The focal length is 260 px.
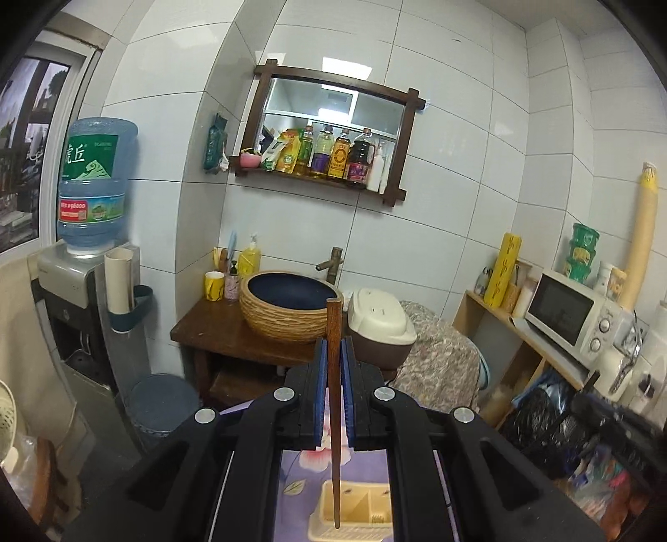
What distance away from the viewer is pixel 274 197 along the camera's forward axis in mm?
1065

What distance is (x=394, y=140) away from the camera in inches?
39.63

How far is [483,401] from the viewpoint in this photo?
1.084 metres

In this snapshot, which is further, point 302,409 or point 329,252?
point 329,252

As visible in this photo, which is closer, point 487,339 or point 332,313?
point 332,313

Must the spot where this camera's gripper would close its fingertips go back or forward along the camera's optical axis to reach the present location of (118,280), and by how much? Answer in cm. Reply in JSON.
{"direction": "forward", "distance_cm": 37.6}

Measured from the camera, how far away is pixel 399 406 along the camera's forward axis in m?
0.070

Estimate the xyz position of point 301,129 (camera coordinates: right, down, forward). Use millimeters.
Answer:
(-134, -616, 912)

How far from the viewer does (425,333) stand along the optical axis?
3.037 feet

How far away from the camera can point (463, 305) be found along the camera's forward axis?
1.289m

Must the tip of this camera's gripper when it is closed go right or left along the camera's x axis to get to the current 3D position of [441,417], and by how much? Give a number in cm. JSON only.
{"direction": "right", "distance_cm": 3.5}

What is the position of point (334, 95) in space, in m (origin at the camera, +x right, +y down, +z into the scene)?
(-0.001, -0.822, 0.929)

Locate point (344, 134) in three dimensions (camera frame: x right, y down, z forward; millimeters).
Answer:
(44, -605, 944)

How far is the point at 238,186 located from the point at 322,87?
1.960 feet

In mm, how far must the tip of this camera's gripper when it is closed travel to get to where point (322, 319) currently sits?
688

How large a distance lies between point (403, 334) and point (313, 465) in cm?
48.1

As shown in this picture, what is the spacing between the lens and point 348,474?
414 mm

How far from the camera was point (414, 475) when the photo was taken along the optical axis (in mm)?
44

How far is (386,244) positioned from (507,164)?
850 millimetres

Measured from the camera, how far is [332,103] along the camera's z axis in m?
0.943

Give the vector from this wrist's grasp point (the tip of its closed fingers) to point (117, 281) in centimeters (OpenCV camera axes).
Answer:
(-58.3, -3.0, 37.5)

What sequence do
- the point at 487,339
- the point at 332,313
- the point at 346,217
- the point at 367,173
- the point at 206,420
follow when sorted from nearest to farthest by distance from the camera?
the point at 206,420
the point at 332,313
the point at 367,173
the point at 346,217
the point at 487,339

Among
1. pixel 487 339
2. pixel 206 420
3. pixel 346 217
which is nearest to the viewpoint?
pixel 206 420

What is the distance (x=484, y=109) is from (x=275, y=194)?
1.178 meters

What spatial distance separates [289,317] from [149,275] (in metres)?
0.525

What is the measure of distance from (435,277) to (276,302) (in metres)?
0.790

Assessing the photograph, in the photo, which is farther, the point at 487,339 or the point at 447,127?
the point at 487,339
